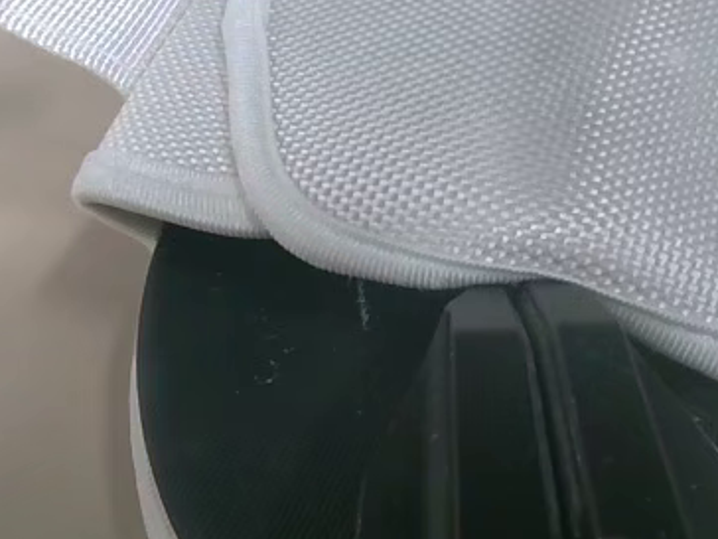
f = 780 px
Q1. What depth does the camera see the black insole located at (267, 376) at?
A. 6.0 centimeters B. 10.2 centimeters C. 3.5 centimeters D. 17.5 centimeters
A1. B

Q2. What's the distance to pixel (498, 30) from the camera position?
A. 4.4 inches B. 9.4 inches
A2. A

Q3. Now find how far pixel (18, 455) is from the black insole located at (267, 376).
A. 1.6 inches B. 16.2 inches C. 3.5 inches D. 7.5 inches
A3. A

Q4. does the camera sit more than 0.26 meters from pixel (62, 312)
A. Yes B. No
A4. B

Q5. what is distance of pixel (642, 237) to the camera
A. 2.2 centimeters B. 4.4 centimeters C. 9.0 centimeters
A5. C

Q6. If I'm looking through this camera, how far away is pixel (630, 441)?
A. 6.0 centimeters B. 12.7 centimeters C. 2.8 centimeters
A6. A

